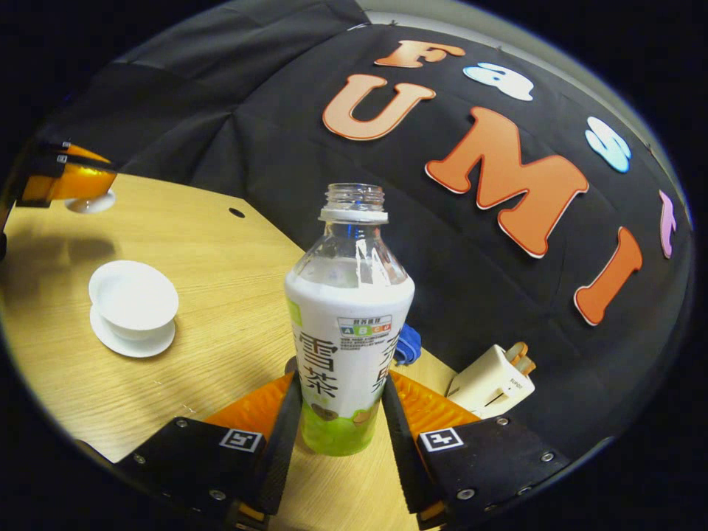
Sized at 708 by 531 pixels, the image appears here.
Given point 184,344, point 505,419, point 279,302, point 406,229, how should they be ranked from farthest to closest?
point 406,229
point 279,302
point 184,344
point 505,419

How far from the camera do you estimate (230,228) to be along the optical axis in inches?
20.42

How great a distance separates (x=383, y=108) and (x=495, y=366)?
73.7 cm

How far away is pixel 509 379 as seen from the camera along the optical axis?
0.948 ft

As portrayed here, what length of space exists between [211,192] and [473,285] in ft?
2.760

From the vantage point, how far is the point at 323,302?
8.4 cm

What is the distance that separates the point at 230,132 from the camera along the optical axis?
0.618m

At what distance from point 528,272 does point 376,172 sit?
17.90 inches

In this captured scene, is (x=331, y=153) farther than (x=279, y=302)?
Yes

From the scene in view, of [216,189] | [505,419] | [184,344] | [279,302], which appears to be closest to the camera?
[505,419]

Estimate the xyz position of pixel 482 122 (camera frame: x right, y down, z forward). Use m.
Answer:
(0.336, -0.414, 0.432)

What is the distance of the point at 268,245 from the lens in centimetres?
56.2

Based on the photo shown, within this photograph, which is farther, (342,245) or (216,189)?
(216,189)

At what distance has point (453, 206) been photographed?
0.493 meters

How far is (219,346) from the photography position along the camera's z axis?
8.86 inches

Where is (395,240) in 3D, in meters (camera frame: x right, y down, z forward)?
(0.100, -0.069, 0.555)

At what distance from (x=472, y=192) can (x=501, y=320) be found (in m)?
0.340

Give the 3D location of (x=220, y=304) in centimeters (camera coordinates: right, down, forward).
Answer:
(-18.6, 6.1, 29.0)

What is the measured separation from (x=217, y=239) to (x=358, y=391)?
46.3 cm

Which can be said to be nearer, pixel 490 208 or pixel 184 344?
pixel 184 344

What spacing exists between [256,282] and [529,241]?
0.581m

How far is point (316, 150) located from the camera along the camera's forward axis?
601 millimetres

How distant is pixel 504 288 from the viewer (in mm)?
462
